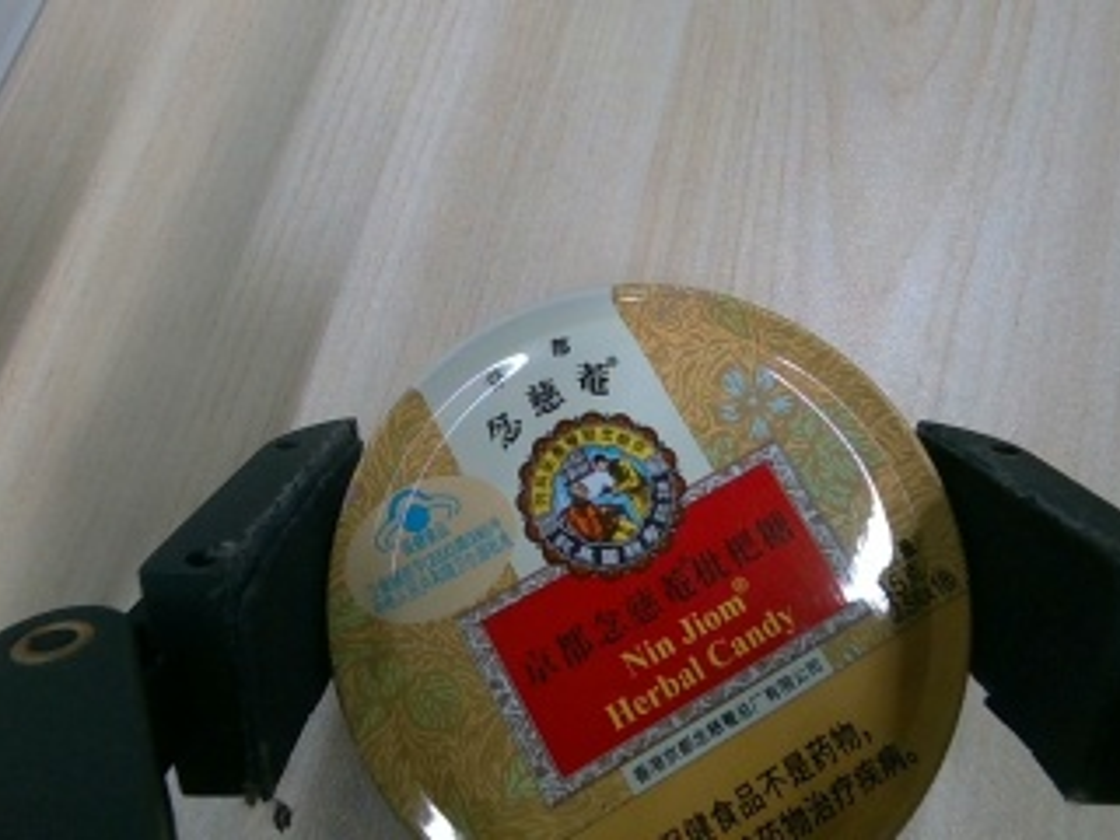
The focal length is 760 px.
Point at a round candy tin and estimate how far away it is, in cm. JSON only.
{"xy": [652, 586], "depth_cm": 8.3}
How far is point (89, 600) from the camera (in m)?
0.10
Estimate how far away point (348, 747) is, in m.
0.10
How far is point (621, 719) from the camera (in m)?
0.08
